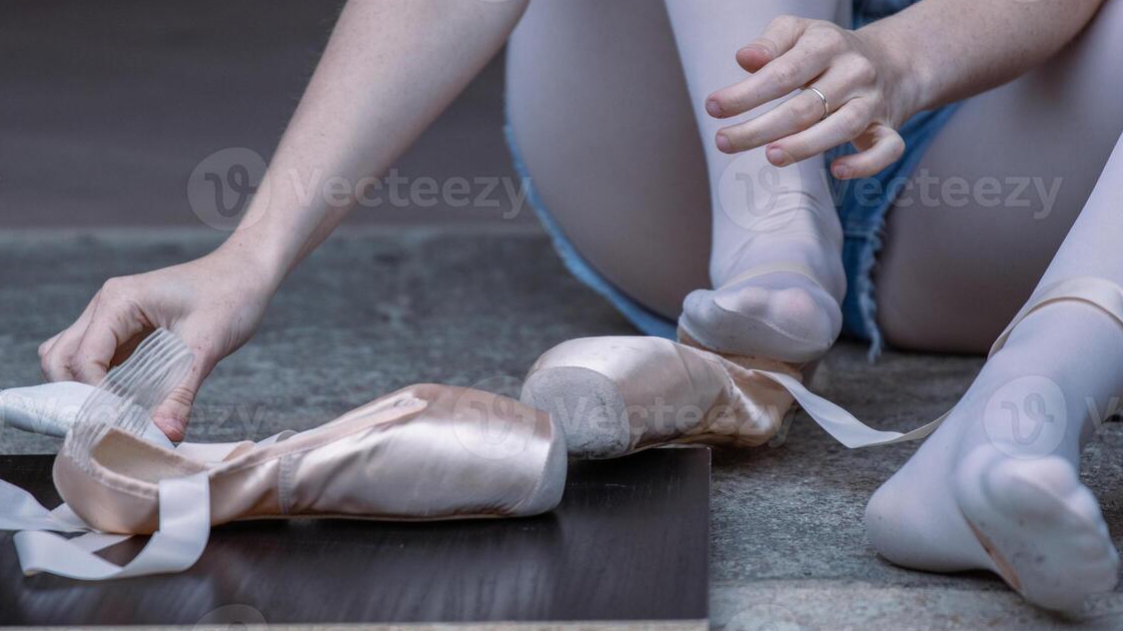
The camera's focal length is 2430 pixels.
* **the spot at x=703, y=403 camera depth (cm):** 115.7
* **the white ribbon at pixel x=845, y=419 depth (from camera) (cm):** 115.1
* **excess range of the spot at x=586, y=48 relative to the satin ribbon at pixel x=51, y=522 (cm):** 36.8
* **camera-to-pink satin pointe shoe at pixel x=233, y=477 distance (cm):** 103.5
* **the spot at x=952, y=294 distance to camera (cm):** 141.3
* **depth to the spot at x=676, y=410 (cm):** 114.1
